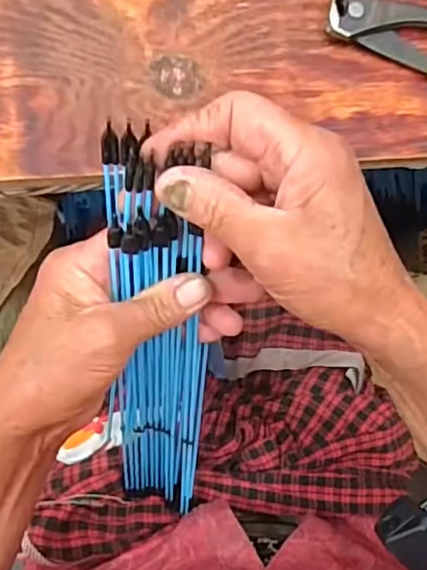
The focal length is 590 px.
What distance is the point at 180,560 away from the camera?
0.426 m

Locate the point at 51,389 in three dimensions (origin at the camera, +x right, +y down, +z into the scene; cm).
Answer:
(-7.5, 5.0, 28.3)

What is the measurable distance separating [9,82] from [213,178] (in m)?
0.182

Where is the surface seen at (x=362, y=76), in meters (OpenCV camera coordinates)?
(0.095, -0.131, 0.386)

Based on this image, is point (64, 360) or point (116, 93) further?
point (116, 93)

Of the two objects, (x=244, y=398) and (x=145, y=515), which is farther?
(x=244, y=398)

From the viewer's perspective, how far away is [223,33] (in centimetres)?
39.2

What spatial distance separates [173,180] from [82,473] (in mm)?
317

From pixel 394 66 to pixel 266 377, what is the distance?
0.294 m

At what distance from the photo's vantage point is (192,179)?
268 millimetres

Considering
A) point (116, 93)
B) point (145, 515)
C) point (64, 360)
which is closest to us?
point (64, 360)

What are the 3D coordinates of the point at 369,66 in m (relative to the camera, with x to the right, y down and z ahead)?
(0.101, -0.138, 0.388)

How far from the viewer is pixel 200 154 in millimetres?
273

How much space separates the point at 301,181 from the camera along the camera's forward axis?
250mm

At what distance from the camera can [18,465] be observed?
0.303 meters

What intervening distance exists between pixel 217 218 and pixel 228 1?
7.83 inches

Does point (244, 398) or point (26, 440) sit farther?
point (244, 398)

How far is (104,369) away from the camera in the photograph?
286mm

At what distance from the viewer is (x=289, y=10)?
0.395 meters

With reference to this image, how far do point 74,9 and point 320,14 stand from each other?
0.152m

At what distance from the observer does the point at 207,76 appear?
386 mm

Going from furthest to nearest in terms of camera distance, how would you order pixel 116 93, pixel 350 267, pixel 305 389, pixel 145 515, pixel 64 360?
pixel 305 389
pixel 145 515
pixel 116 93
pixel 64 360
pixel 350 267

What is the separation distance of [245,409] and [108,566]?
0.583ft
